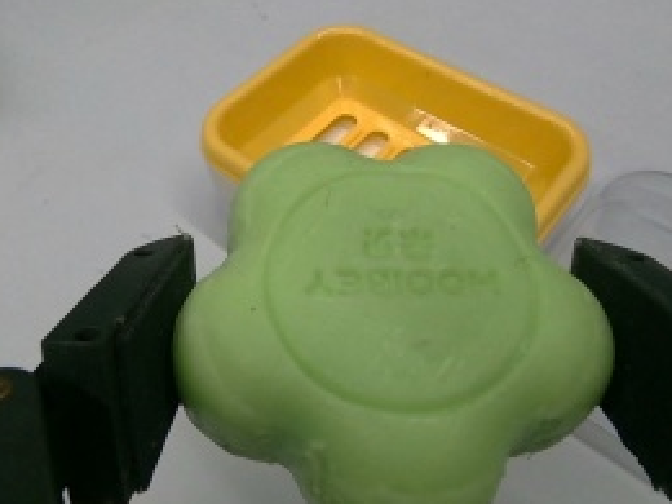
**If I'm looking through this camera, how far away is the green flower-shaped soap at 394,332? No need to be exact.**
Approximately 3 inches.

